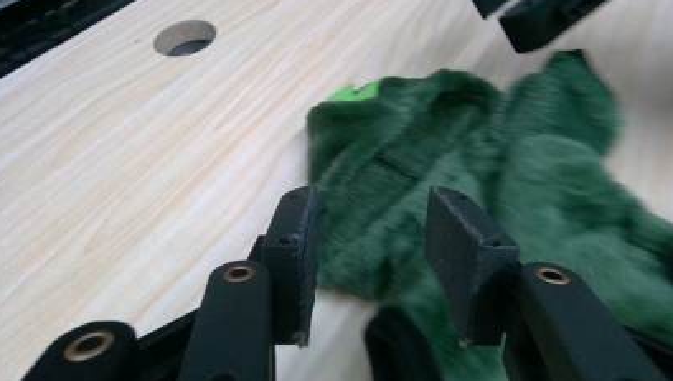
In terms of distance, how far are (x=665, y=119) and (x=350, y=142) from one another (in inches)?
8.02

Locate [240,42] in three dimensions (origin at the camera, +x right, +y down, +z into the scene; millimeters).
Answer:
(-76, -117, 283)

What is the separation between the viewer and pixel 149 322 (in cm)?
16.3

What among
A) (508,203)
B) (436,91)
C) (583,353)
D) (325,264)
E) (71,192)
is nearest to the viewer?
(583,353)

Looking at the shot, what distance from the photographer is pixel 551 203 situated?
136 millimetres

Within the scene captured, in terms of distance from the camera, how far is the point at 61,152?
0.739ft

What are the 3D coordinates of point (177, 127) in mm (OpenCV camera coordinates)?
(-103, -41, 232)

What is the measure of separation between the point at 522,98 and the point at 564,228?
0.07 m

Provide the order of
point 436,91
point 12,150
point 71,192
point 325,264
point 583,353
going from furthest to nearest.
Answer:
point 12,150 → point 71,192 → point 436,91 → point 325,264 → point 583,353

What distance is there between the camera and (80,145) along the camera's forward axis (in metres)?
0.23

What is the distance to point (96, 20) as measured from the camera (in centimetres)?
152.7

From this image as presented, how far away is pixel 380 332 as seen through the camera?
0.12m

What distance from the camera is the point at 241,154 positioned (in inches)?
8.54

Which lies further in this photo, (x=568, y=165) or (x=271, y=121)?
(x=271, y=121)

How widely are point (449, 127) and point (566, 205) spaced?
0.280 ft

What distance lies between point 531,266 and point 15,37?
2.05m

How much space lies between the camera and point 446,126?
20.8cm

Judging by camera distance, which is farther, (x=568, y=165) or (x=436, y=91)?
(x=436, y=91)

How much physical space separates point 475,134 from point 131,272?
0.604 ft

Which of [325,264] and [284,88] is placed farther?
[284,88]

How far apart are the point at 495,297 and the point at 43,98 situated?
315mm

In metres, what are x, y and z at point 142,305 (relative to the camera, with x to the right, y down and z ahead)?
(-0.091, 0.054, 0.168)

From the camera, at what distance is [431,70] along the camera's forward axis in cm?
25.2
